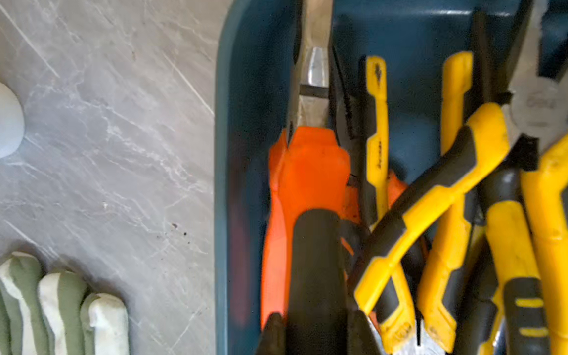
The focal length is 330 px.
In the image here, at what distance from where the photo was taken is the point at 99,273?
249 millimetres

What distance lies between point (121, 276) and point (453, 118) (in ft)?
0.753

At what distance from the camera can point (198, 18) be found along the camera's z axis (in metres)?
0.185

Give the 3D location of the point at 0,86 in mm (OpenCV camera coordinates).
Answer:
(-186, -58, 229)

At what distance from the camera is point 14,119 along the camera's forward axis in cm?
22.9

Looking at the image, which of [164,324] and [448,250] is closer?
[448,250]

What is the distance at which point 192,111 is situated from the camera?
200 mm

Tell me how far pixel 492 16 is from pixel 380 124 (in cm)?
7.2

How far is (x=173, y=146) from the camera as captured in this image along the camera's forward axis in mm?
209

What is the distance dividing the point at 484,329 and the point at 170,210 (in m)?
0.180

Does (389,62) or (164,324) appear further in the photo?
(164,324)

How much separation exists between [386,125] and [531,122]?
0.054 metres

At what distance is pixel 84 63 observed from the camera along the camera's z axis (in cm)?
21.3

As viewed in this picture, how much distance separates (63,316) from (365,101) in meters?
0.241

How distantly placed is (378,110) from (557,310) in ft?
0.315

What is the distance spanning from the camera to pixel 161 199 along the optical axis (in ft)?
0.723

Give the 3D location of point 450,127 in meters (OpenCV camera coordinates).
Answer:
(0.074, -0.021, 0.141)

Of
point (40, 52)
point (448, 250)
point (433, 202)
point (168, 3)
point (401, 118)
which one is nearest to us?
point (433, 202)

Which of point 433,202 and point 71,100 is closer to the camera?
point 433,202

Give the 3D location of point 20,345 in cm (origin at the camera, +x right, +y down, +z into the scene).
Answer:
(-19.5, 11.5, 27.6)

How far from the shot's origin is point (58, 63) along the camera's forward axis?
219 mm

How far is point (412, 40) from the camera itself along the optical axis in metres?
0.154

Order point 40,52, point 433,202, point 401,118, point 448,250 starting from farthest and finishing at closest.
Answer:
1. point 40,52
2. point 401,118
3. point 448,250
4. point 433,202
